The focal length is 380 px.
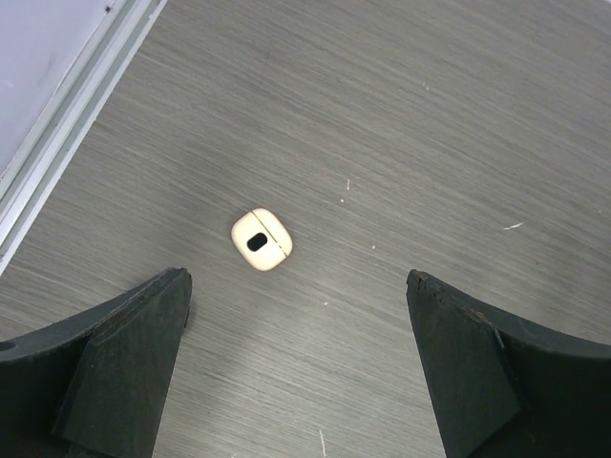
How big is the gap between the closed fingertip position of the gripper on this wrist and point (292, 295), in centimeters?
20.7

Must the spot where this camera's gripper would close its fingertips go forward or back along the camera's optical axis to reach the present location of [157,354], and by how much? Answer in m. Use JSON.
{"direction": "back", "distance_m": 0.033}

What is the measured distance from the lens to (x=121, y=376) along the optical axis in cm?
9.4

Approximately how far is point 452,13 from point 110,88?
1.238 feet

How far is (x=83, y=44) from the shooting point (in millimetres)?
370

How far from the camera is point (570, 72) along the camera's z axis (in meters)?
0.438

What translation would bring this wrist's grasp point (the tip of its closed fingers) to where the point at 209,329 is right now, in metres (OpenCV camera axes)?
(-0.084, 0.070, 0.186)

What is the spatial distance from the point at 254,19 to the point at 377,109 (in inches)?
6.19

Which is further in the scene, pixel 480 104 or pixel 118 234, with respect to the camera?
pixel 480 104

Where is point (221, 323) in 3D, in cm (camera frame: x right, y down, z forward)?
(-7.6, 8.4, 33.8)

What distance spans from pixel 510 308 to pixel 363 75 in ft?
0.942

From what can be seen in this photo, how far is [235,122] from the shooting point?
1.200 feet

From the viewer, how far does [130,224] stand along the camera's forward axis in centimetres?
33.7

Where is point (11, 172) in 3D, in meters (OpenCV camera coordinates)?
(-0.263, -0.053, 0.331)

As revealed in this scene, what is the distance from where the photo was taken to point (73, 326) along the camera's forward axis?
0.088m

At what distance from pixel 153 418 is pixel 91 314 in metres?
0.040

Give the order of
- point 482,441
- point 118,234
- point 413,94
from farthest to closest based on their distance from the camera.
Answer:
1. point 413,94
2. point 118,234
3. point 482,441

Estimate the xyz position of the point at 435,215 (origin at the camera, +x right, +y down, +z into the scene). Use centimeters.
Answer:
(13.3, -1.6, 38.6)

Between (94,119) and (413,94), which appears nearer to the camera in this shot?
(94,119)

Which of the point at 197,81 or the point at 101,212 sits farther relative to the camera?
the point at 197,81

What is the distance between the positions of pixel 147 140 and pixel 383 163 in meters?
0.231

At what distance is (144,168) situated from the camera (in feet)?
1.136

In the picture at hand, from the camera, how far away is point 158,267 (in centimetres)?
33.6

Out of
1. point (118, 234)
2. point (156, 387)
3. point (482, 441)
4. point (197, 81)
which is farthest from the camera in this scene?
point (197, 81)

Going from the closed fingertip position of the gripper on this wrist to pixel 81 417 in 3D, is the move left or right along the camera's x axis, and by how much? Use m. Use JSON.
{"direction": "left", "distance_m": 0.044}

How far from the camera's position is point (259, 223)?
13.09 inches

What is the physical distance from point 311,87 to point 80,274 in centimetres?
28.1
